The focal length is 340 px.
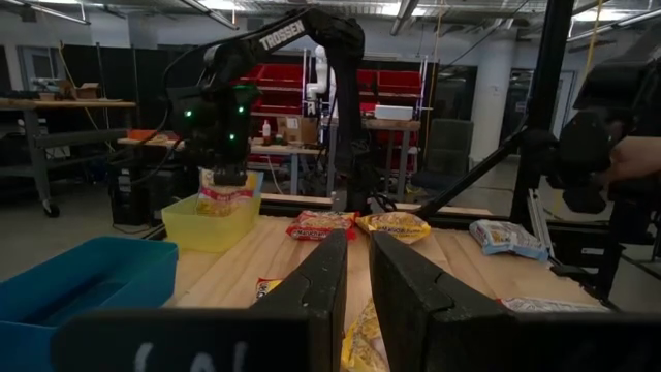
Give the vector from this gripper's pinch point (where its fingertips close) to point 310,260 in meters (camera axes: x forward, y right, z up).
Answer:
(-0.029, -0.016, 0.002)

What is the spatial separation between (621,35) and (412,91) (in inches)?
127.14

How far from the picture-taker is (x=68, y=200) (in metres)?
3.428

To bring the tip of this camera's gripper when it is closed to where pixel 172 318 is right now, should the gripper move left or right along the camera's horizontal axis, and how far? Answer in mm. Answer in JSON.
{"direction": "left", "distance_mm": 28}

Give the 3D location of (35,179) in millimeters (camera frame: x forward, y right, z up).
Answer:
(3124, -2808, 100)

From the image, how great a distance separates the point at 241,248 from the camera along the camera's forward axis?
60.9 centimetres

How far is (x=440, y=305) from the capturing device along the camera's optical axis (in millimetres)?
60

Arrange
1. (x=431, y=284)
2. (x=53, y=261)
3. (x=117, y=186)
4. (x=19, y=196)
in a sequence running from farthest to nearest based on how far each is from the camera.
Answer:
1. (x=19, y=196)
2. (x=117, y=186)
3. (x=53, y=261)
4. (x=431, y=284)

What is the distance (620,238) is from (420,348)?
3.029 ft

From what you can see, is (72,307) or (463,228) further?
(463,228)

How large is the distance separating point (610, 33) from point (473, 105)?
6.761 feet

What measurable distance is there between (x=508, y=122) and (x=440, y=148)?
213.7cm

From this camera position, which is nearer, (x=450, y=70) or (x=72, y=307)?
(x=72, y=307)

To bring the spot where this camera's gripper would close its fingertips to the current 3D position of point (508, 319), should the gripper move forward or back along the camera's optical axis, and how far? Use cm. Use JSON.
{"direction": "back", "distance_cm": 7.2}

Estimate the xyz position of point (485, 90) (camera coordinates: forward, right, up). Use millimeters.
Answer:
(4795, 2205, 1433)

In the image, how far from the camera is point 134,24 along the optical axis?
185.54 inches

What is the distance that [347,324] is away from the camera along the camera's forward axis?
1.341 feet

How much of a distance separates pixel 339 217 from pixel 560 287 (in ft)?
1.333

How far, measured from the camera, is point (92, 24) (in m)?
4.623

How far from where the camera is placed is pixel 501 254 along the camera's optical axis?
644mm

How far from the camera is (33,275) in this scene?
38.4cm

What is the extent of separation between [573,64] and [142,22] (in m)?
6.072

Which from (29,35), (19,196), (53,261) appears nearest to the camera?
(53,261)

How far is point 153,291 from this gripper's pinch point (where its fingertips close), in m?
0.390

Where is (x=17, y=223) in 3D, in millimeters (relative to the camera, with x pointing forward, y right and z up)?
(2804, -2675, -286)

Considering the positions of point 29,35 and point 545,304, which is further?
point 29,35

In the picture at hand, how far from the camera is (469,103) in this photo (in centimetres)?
487.0
